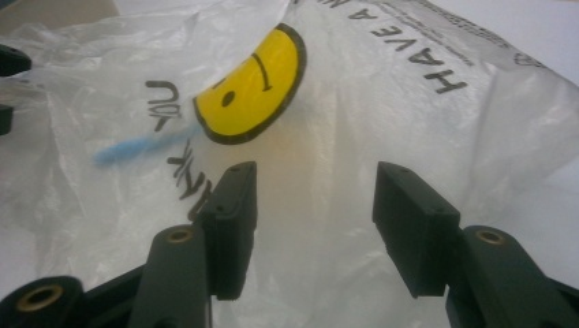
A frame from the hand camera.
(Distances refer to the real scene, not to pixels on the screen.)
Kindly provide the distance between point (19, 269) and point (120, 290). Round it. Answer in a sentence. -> The segment joining point (19, 269) and point (120, 290) has a length of 8 inches.
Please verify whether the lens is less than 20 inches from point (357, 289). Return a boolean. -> True
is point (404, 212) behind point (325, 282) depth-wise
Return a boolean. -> False
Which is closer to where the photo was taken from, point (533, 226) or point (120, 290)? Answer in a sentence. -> Of point (533, 226) and point (120, 290), the camera is closer to point (120, 290).
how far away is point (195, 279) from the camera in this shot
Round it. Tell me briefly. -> The distance from the camera to point (195, 279) is 2 inches.
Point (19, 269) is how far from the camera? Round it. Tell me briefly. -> The range from the camera to point (19, 269) is 8 inches.
